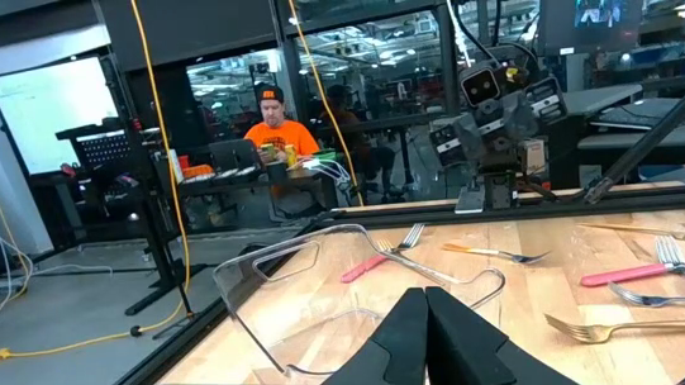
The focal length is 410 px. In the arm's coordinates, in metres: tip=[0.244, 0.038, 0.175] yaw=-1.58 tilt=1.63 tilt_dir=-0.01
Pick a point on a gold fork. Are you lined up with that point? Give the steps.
Gold fork: pixel (589, 333)
Spot straight below the gripper: below the image
Gap right in the image ≈ 0.163 m
Gap up in the image ≈ 0.245 m
Image right, in the arm's axes = (cos(yaw), sin(yaw)) = (cos(-1.58), sin(-1.58)) = (-0.009, -1.000)
Image up, in the arm's axes = (-sin(yaw), cos(yaw)) = (1.000, -0.009)
Move = gap right × image right + gap up × image up = 0.163 × (-0.009, -1.000) + 0.245 × (1.000, -0.009) = (0.244, -0.165) m
Target = tip + move = (0.244, 0.038) + (0.244, -0.165) = (0.488, -0.127) m
Length of the move = √(0.244² + (-0.165)²) = 0.295 m
Lined up (within 0.02 m)? 0.295 ≥ 0.02, so no
